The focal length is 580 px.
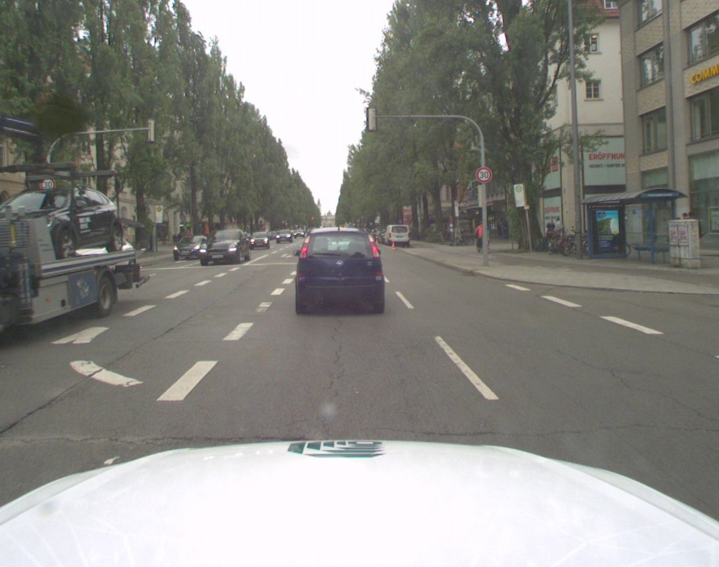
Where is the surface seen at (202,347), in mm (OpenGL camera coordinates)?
(-2123, -828, -7680)

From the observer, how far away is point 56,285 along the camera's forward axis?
29.4 feet

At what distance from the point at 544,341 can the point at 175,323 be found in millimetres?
6050

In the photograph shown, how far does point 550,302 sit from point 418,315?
10.8 feet

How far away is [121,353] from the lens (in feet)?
24.1

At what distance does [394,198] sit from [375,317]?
63.3m

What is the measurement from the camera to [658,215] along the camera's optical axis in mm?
22159

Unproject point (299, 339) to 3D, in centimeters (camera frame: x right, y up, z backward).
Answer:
(-89, -76, -818)

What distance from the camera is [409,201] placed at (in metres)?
72.2

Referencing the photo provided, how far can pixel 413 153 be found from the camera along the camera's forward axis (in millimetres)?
54680

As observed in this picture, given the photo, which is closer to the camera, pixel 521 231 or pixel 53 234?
pixel 53 234

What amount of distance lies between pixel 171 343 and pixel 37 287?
2.27 m

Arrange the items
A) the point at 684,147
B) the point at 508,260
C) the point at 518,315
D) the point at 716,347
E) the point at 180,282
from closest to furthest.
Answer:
the point at 716,347 → the point at 518,315 → the point at 180,282 → the point at 508,260 → the point at 684,147

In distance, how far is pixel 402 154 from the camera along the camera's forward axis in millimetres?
61883

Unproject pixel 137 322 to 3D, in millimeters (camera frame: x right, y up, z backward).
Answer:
(-4011, -673, -10216)

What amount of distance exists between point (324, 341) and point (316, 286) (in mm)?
2110

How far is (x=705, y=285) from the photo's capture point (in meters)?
15.0

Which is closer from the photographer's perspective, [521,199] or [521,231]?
[521,199]

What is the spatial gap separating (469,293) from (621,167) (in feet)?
112

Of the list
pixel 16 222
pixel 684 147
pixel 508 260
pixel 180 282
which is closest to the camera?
pixel 16 222

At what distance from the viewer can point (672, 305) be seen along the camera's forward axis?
11.5m

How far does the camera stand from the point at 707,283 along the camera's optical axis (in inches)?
608

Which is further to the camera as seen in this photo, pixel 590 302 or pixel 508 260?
pixel 508 260
